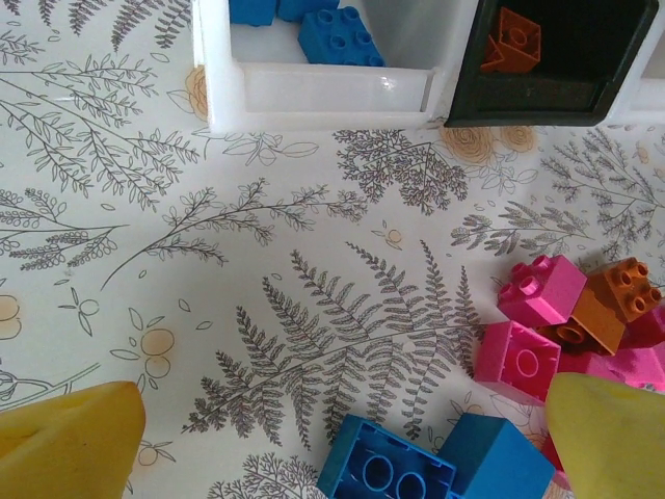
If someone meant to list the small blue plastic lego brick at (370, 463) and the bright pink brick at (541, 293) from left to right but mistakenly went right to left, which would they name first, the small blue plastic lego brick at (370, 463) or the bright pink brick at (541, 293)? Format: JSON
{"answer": "the bright pink brick"}
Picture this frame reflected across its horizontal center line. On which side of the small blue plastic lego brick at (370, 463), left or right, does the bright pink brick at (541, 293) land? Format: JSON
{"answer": "right"}
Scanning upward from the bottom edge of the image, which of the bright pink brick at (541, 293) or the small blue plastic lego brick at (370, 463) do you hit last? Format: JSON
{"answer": "the bright pink brick"}
